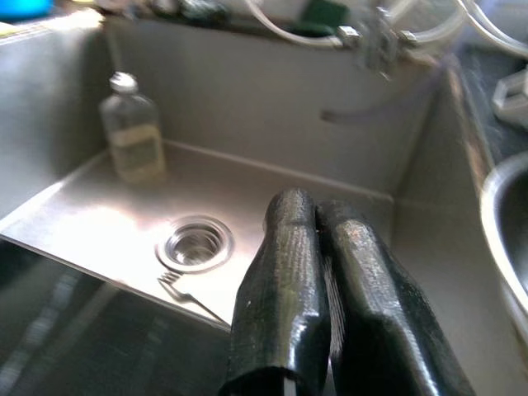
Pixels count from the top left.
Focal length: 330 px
the drain width (real) - 106 millimeters
